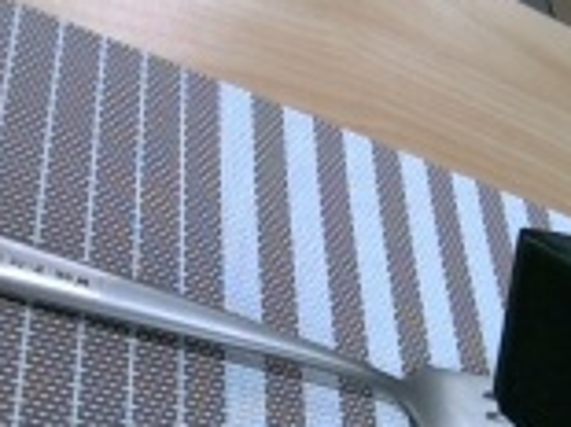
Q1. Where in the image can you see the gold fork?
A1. This image doesn't seem to have a gold fork in it.

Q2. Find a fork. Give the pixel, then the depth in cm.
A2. 208,322, 19 centimeters

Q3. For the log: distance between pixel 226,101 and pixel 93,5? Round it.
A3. 5 centimeters

